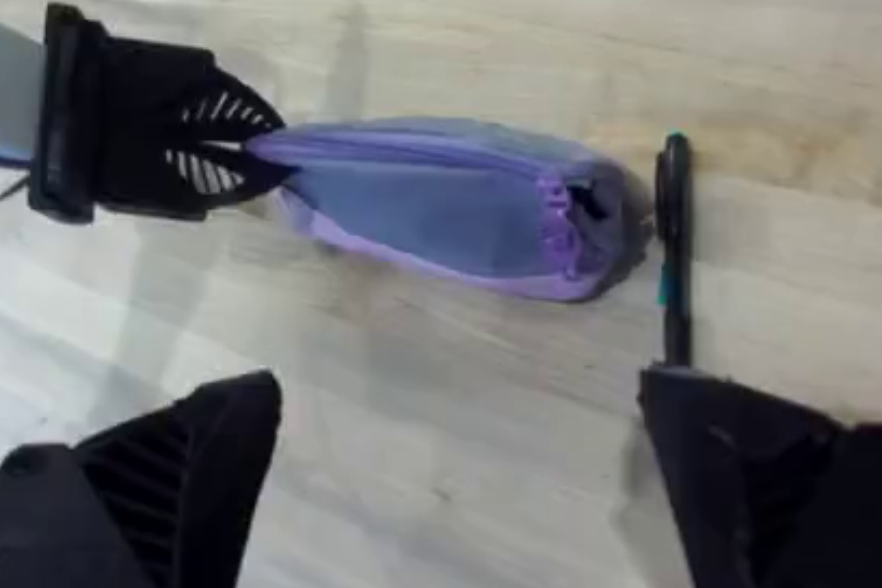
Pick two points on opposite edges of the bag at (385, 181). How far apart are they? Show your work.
Real size ≈ 21.1 cm
Edge pixels: (246, 148), (633, 240)
Size in the image = sqrt((633 - 246)^2 + (240 - 148)^2) = 398 px
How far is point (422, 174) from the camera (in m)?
0.376
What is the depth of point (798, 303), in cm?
37.9
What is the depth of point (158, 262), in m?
0.582
